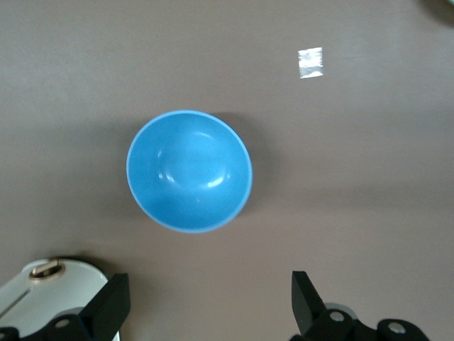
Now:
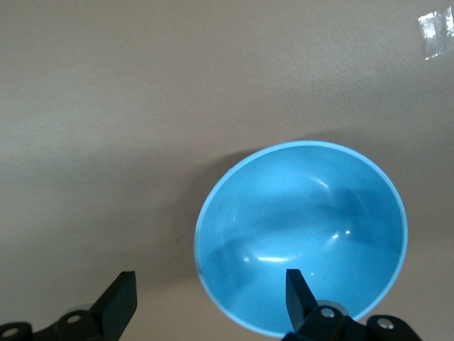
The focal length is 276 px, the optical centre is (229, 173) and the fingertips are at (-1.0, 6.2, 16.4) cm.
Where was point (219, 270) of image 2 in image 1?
[143, 182]
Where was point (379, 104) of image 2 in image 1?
[265, 101]
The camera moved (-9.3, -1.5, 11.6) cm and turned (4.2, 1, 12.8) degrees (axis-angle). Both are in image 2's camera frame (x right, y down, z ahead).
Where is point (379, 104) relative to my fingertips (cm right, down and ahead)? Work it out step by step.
Same point in image 1: (265, 101)
Lens distortion: small
Without the rotation = (265, 101) rotated by (-4.2, -1, -12.8) degrees = (245, 117)
Parallax in x = 245 - 379 = -134 px
Pixels from centre = 245 - 229 = 16 px
Depth = (focal length · move right - pixels from centre · move ahead) / parallax = (276 · (-9.3) - 16 · 11.6) / (-134) = (-2566.8 - 185.6) / (-134) = -2752.4 / (-134) = 20.5 cm
Right of the camera = (x - centre x) · depth / focal length = (379 - 229) · 20.5 / 276 = 11.1 cm
Down from the camera = (y - centre y) · depth / focal length = (104 - 173) · 20.5 / 276 = -5.1 cm
Offset = (right, down, depth) - fingertips = (11.1, -5.1, 20.5) - (-1.0, 6.2, 16.4) = (12.1, -11.3, 4.1) cm
Between the fingers? no
